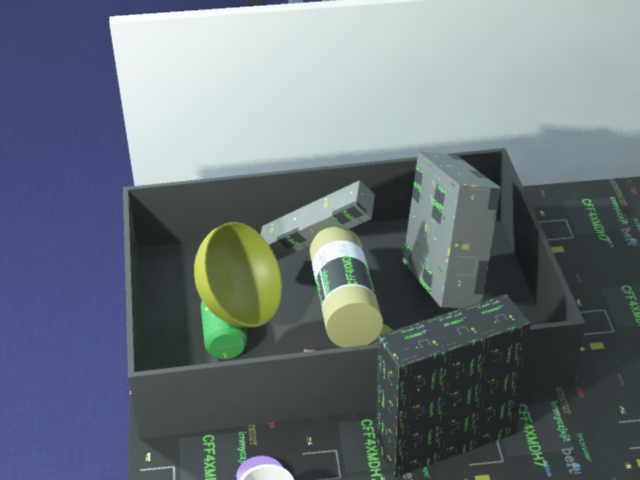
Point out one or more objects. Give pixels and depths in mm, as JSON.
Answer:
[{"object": "box", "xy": [450, 383], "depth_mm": 1438}]

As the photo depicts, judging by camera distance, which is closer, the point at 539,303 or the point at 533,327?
the point at 533,327

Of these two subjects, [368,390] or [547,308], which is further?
[547,308]

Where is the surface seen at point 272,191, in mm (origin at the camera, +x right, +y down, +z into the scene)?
(-74, -76, 1832)

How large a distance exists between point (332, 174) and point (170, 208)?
0.257 metres

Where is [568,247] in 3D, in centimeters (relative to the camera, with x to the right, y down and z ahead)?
(39.1, 1.2, 185.0)

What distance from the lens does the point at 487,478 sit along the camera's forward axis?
1.509 m

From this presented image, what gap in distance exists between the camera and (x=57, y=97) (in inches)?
150.27

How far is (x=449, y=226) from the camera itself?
1.593m

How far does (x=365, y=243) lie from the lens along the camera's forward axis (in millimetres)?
1863

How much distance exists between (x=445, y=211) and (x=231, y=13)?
582 millimetres

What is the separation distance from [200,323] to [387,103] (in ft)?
1.991

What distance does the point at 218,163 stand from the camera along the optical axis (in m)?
2.155

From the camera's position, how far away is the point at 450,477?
1511 mm

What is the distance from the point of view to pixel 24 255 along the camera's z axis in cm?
322.0

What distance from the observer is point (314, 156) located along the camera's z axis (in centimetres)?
216.9

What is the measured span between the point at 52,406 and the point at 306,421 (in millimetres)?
1367

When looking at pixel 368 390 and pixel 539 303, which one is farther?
pixel 539 303
